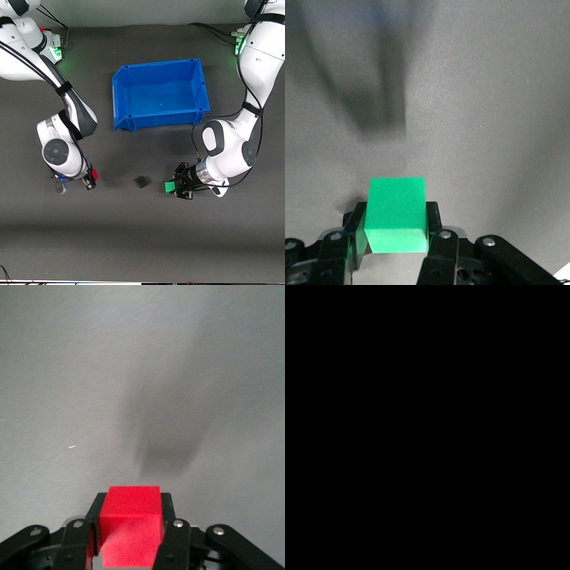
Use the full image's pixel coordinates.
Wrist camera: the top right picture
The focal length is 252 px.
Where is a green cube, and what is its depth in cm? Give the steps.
Pixel: (396, 214)
Edges: (394, 178), (396, 253)
Apparent size = √((396 - 394)² + (253 - 178)²) = 75 px
True size ≈ 4.5 cm
Depth = focal length × true size / apparent size = 252 × 4.5 / 75 = 15.1 cm
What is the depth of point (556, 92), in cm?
18.4
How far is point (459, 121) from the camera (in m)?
0.19
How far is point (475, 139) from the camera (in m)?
0.21
